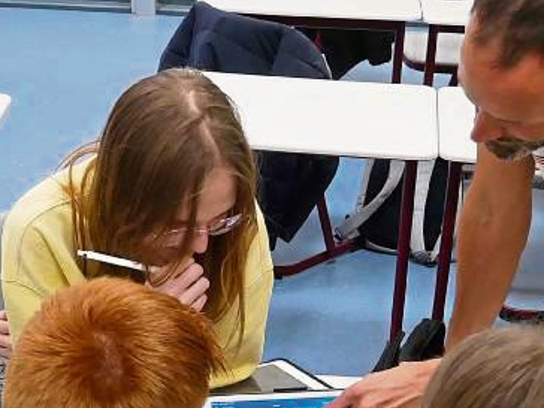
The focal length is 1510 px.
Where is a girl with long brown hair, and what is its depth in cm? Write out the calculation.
Location: (151, 218)
Endpoints: (2, 260), (256, 187)
Apparent size = sqrt((256 - 2)^2 + (260 - 187)^2) = 264 px
Physical size: about 38.2 cm
Depth = focal length * physical size / apparent size = 1510 * 38.2 / 264 = 218.5 cm
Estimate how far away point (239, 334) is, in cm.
232.2
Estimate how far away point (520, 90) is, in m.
1.997
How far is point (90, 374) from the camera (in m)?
1.537
